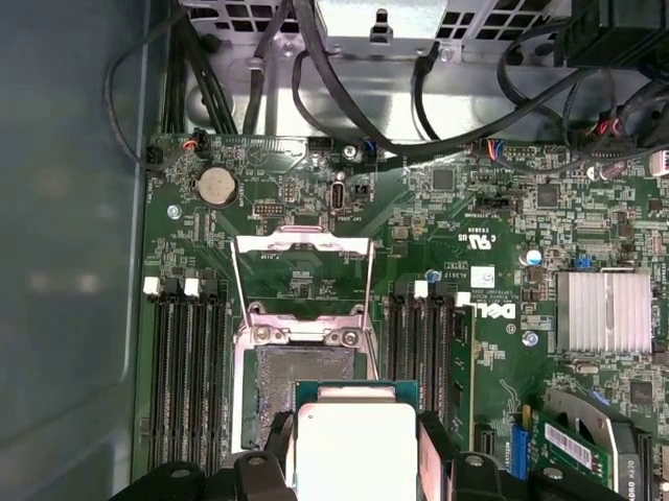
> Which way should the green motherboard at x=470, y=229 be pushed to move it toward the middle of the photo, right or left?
Left
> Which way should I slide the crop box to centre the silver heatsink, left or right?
Right
